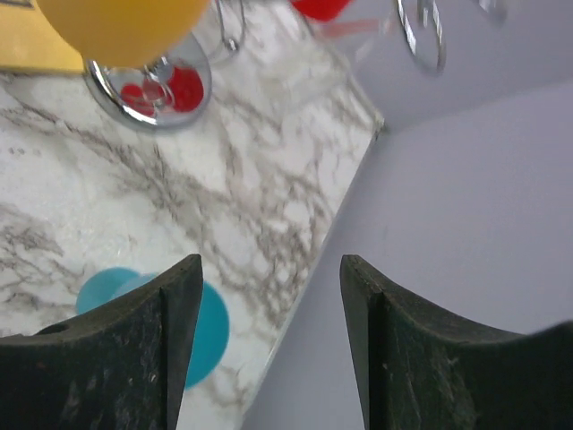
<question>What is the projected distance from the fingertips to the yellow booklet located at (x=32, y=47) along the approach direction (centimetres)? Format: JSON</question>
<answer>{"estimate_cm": 25.3}</answer>
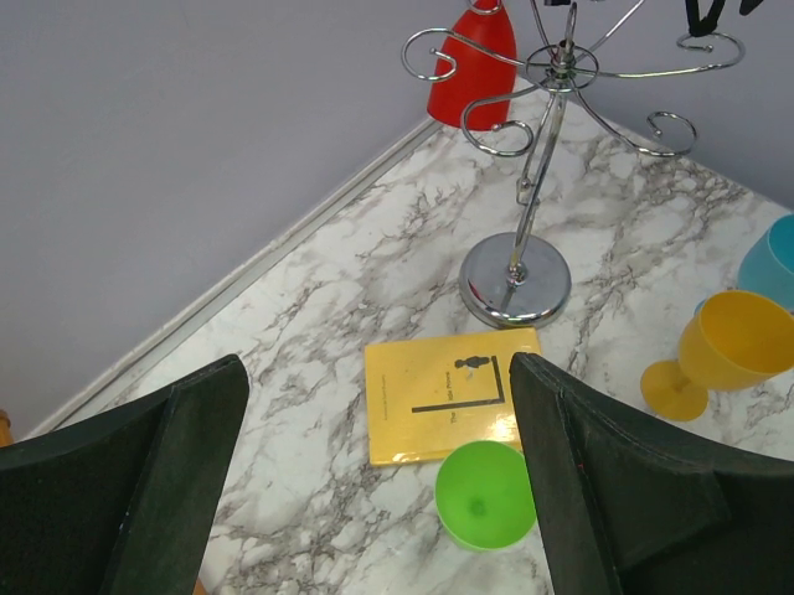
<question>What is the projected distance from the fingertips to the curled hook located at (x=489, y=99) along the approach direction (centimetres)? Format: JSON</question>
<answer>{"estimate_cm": 33.9}</answer>
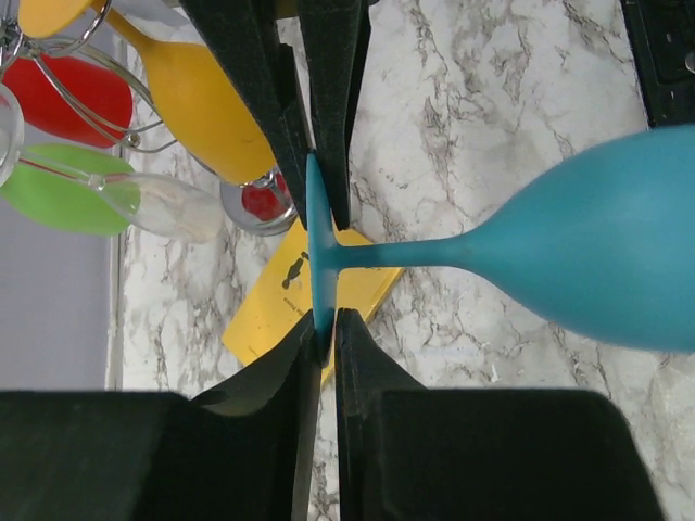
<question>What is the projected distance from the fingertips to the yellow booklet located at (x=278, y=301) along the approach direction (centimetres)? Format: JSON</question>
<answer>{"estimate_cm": 22.2}</answer>
